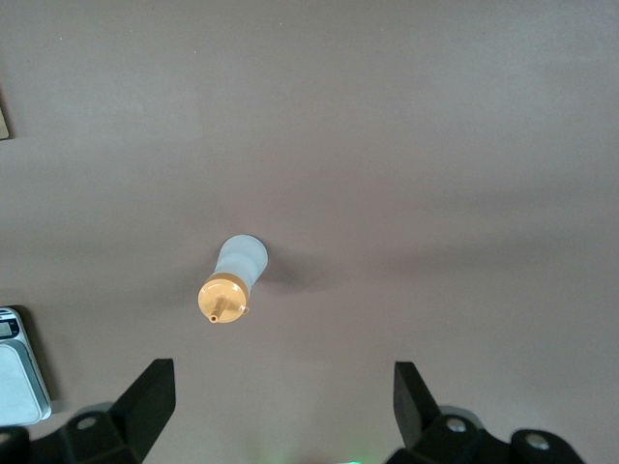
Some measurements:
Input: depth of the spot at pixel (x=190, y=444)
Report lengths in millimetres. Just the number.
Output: 654
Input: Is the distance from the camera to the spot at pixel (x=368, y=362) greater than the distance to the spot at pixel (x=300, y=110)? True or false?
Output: true
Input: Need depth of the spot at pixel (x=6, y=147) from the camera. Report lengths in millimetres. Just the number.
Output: 527
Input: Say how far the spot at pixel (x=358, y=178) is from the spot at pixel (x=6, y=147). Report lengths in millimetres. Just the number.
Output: 502
